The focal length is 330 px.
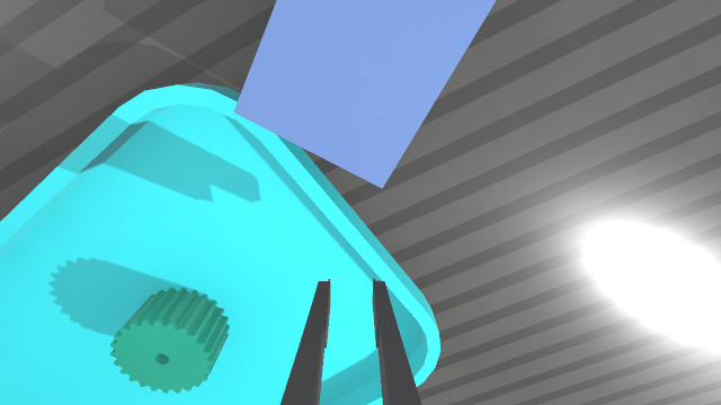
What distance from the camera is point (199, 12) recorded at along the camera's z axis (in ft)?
0.386

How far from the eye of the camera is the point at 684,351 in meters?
0.186

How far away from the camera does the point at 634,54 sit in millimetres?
125

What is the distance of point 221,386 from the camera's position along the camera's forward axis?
186mm

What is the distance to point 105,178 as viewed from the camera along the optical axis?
0.138 meters

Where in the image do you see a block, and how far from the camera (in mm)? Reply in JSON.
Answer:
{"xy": [356, 74], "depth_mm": 96}

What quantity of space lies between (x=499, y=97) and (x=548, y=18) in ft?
0.101

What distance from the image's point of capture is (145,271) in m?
0.156

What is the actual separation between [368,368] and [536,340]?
0.310 feet

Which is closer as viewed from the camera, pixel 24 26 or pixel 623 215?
pixel 24 26

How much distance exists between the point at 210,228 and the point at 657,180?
202mm

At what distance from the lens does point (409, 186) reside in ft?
0.475

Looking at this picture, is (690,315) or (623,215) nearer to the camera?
(623,215)

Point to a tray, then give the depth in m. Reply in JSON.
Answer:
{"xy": [203, 237], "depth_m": 0.149}

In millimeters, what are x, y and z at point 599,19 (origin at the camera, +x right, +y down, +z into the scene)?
(89, -68, 121)

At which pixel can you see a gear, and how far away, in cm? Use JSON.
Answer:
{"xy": [175, 335], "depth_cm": 14.2}

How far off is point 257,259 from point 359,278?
5.0 cm

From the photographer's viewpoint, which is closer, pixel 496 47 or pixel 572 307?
pixel 496 47

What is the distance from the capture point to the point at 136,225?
0.480 feet

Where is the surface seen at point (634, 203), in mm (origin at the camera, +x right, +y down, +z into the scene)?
(126, 0, 150)
